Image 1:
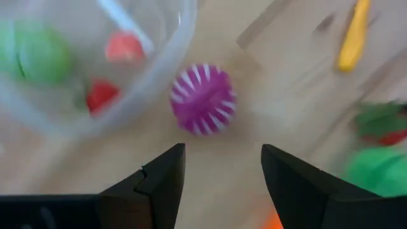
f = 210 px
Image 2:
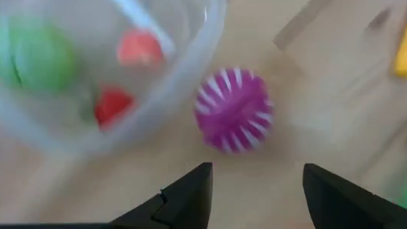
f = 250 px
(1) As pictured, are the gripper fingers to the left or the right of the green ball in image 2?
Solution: Right.
